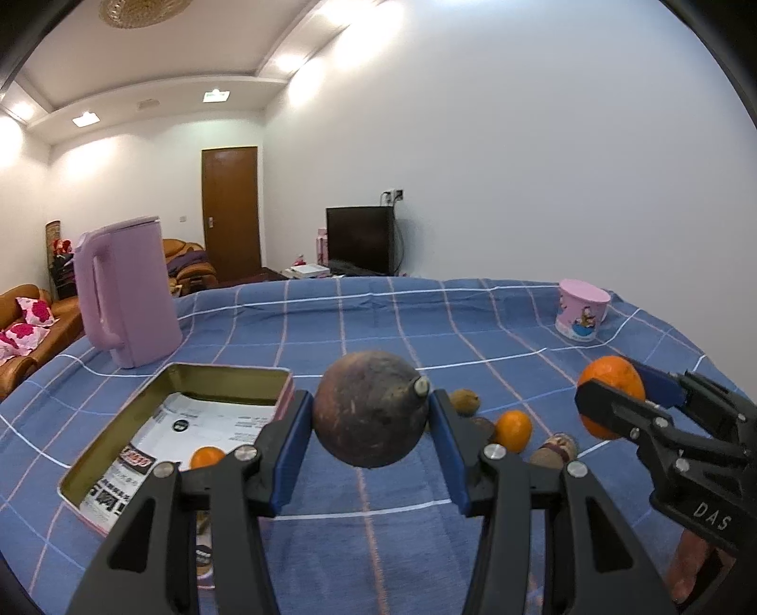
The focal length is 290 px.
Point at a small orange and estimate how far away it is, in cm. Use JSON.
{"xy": [514, 428], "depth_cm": 20.6}
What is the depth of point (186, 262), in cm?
289.2
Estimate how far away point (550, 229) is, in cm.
98.9
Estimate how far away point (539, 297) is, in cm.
49.0
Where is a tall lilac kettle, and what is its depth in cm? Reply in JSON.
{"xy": [127, 306], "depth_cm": 30.3}
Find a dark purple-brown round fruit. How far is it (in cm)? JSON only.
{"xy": [369, 410], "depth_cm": 9.7}
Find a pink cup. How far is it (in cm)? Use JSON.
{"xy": [582, 310], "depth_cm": 38.6}
